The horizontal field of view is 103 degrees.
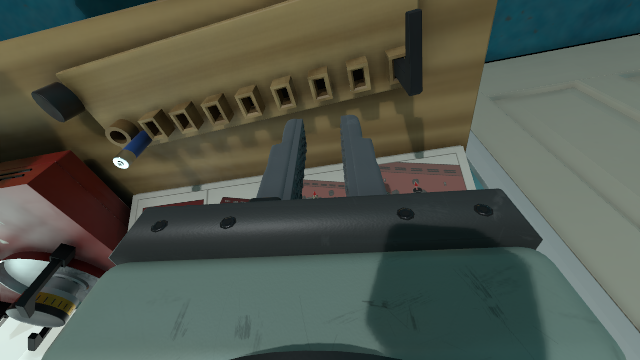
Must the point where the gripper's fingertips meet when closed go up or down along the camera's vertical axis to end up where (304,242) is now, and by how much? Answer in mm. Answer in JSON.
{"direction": "down", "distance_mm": 46}

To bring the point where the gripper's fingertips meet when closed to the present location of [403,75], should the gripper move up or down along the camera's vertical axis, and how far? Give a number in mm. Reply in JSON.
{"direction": "up", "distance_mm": 46}

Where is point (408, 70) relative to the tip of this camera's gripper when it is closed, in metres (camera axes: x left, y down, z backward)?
(-0.057, -0.042, -0.009)

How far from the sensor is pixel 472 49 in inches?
9.03

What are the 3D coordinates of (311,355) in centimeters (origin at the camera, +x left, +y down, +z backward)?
(0.1, 2.9, -4.2)

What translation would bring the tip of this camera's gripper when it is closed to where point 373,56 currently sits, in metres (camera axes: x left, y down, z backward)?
(-0.045, -0.077, -0.063)

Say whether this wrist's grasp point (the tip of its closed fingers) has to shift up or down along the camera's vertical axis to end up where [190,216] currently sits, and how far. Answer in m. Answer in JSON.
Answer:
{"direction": "down", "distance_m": 0.041}

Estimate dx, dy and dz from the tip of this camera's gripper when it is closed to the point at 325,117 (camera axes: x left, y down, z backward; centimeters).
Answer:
(-0.4, -3.6, -11.3)

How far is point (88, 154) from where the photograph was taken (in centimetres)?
30.9

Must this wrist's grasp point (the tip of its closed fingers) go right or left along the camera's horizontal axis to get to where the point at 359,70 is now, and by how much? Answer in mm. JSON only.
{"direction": "right", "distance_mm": 34}

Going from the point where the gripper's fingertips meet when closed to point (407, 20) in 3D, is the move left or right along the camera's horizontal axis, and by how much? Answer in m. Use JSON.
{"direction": "right", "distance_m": 0.049}

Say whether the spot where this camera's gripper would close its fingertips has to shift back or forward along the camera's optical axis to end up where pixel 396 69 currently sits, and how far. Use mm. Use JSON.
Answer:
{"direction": "forward", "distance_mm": 48}

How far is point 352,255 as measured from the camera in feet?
0.206

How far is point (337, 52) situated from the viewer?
8.76 inches

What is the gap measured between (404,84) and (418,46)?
0.111 ft

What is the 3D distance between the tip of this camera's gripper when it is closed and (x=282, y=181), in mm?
64

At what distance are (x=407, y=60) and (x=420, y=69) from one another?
1.0 cm

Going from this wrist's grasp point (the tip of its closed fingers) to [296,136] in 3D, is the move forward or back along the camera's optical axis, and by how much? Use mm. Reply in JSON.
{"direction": "back", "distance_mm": 23}

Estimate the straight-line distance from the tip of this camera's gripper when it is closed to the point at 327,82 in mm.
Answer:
81
